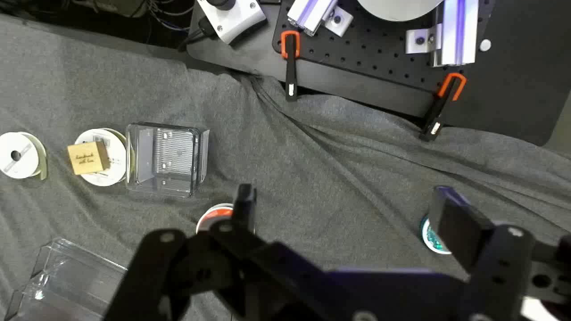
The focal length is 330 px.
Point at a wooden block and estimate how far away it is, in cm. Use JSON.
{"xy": [87, 158], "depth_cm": 54.1}
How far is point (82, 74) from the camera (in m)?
0.563
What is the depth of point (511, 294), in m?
0.078
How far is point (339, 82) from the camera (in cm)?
53.3
